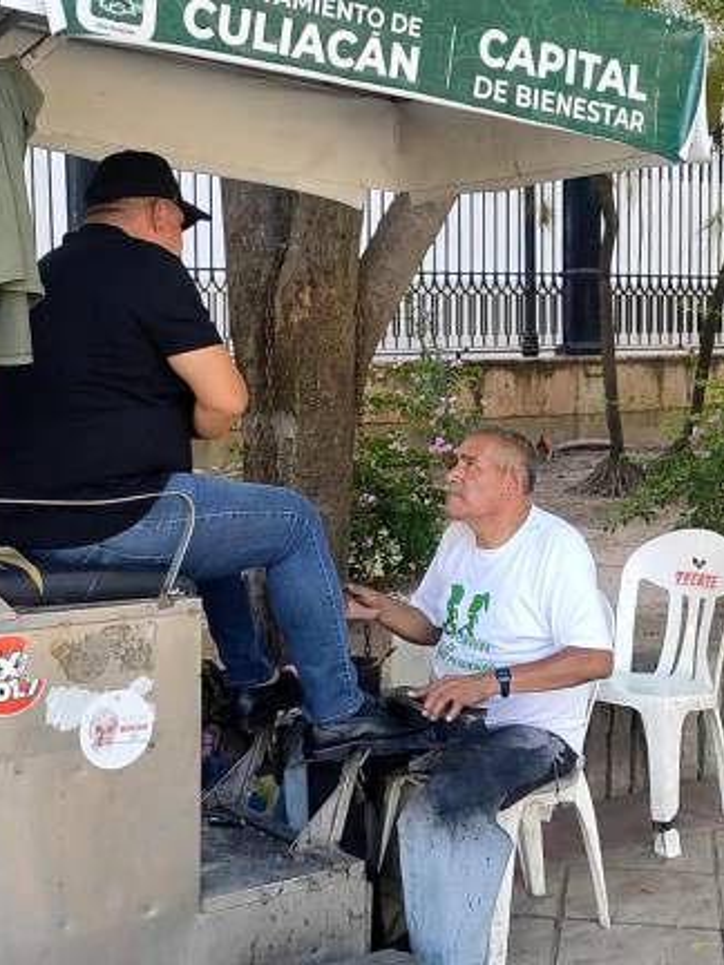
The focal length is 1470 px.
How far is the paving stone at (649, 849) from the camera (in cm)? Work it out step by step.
Edges: (603, 845), (711, 835)
Actual span ~ 32.2 cm
Span in the image = sqrt((711 - 603)**2 + (845 - 835)**2) = 108 px
Distance = focal length * actual span / span in the image = 1470 * 32.2 / 108 = 438.3 cm
